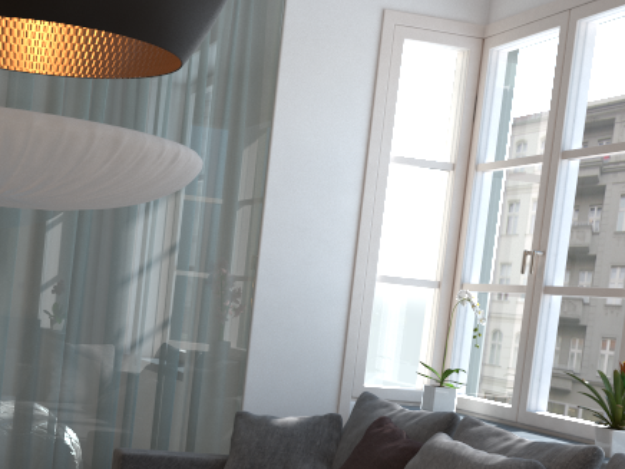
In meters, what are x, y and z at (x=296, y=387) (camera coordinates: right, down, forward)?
(-0.07, 0.68, 5.66)

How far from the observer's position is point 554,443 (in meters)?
4.02

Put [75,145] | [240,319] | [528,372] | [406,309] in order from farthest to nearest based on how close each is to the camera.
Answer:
[406,309] → [240,319] → [528,372] → [75,145]

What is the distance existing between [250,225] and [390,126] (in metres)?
0.78

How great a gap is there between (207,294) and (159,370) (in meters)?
0.39

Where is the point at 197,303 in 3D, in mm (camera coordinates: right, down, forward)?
(-497, 294, 5505)

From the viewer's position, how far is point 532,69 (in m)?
31.6

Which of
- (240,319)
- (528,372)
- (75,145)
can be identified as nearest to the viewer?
(75,145)

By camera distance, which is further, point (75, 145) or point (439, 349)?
point (439, 349)

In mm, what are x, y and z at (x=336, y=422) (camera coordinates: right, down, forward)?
(100, 761, 5166)

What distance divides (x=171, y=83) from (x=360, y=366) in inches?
59.1

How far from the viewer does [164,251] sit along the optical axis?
5.46m

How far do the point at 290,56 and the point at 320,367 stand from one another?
1.36 m

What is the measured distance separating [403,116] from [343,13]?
92.5 feet

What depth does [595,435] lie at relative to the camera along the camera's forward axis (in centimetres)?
438

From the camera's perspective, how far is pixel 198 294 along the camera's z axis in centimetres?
551

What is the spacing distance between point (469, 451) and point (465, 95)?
2253 mm

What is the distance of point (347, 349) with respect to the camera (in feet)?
18.8

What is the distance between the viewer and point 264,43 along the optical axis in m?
5.64

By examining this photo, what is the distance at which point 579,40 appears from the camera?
22600mm

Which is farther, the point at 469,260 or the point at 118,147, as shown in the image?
the point at 469,260

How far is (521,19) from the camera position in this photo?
570cm

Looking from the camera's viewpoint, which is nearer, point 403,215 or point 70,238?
point 70,238
